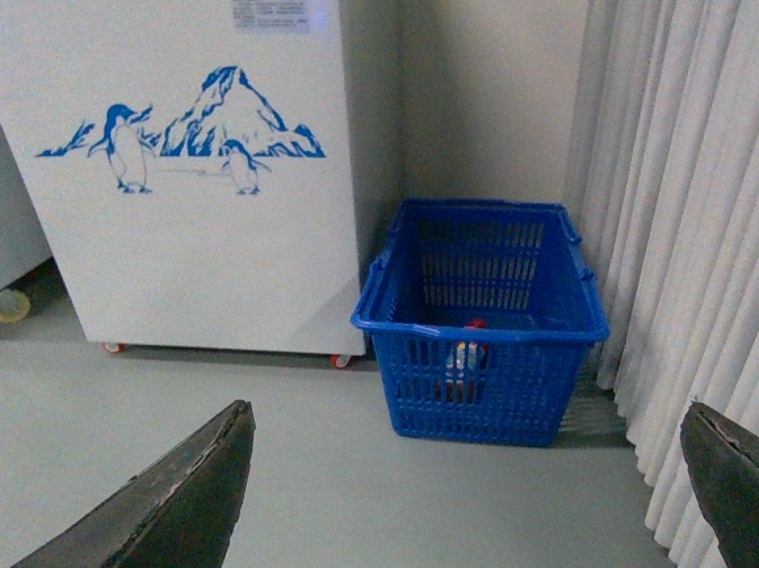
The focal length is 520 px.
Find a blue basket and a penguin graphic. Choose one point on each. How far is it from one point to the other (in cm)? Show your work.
Blue basket: pixel (460, 261), depth ≈ 106.3 cm
Penguin graphic: pixel (124, 147), depth ≈ 76.8 cm
Gap across the image ≈ 53.9 cm
Depth gap = 106.3 − 76.8 = 29.5 cm
Total distance = √(gap across the image² + depth gap²) = √(53.9² + 29.5²) = 61.4 cm
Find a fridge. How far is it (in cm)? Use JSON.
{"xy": [202, 130], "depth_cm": 74.5}
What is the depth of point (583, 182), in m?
1.051
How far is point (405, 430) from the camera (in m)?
0.836
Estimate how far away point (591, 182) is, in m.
0.987
